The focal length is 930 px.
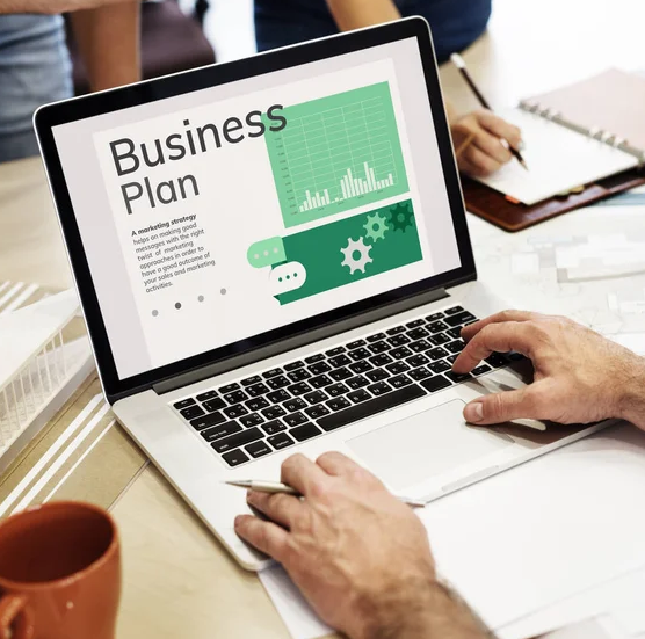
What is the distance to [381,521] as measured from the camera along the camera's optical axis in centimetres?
72

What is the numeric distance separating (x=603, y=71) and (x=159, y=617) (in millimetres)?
1285

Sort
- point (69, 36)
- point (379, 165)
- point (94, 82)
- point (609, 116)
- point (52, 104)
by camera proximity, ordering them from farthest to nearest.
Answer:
point (69, 36) → point (94, 82) → point (609, 116) → point (379, 165) → point (52, 104)

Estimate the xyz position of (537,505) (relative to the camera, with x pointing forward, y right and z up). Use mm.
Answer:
(778, 179, -154)

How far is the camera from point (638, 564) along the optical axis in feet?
2.35

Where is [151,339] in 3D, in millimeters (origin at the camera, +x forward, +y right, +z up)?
(920, -169, -19)

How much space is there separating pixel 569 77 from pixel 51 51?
0.96 m

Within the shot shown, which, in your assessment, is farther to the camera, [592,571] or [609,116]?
[609,116]

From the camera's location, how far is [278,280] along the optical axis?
975mm

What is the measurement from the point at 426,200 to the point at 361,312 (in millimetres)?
149

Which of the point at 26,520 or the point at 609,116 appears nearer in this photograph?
the point at 26,520

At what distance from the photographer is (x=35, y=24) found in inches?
66.3

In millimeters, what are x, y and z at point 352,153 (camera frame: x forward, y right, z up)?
(998, 32, 178)

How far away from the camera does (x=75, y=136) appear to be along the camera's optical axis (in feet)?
2.88

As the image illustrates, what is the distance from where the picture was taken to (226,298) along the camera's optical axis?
95cm

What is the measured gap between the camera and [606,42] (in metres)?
1.86

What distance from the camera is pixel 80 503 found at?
24.1 inches

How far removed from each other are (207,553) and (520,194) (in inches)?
29.6

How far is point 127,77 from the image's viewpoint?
5.52ft

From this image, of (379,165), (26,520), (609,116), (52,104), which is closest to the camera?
(26,520)

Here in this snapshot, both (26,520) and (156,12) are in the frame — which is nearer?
(26,520)

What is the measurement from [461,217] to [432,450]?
333 millimetres

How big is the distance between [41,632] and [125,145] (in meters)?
0.49
